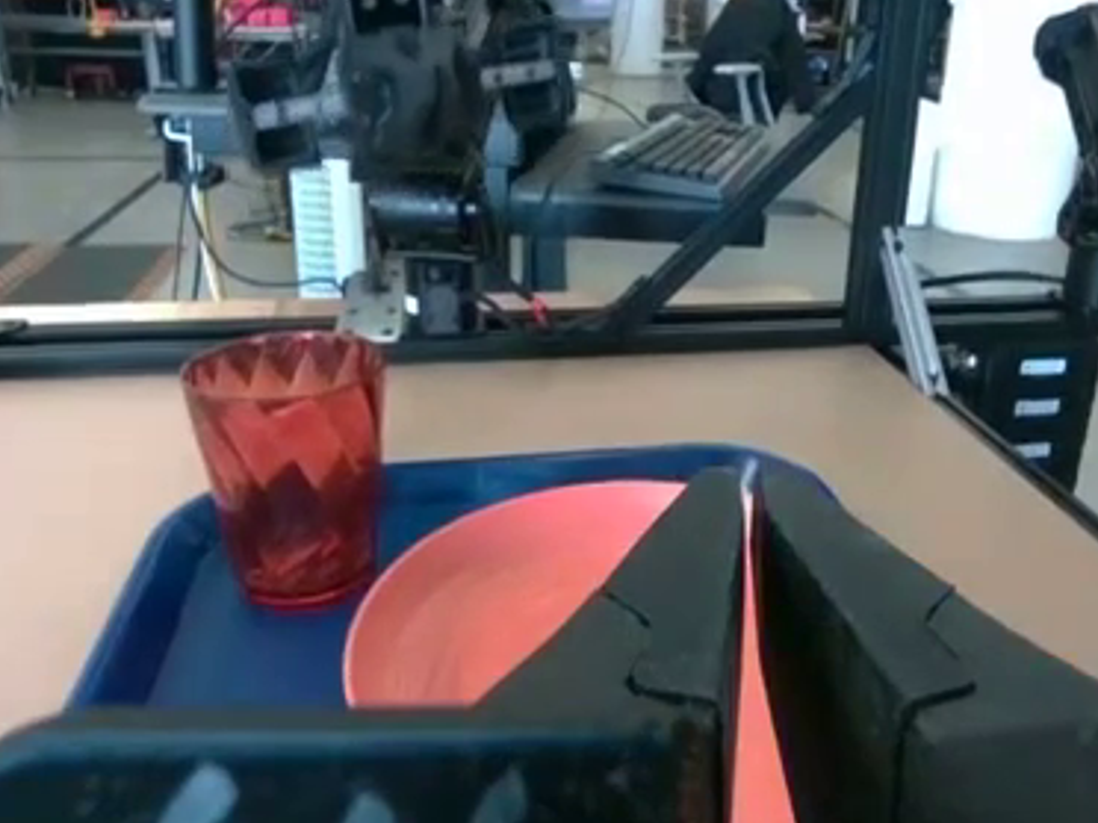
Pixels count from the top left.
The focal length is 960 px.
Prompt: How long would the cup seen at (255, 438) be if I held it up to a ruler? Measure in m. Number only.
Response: 0.15

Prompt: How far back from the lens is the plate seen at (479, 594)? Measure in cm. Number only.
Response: 49

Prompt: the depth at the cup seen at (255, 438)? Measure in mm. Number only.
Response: 467

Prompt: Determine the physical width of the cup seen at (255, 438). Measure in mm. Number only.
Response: 85

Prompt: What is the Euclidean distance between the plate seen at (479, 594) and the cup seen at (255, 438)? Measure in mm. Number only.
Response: 136

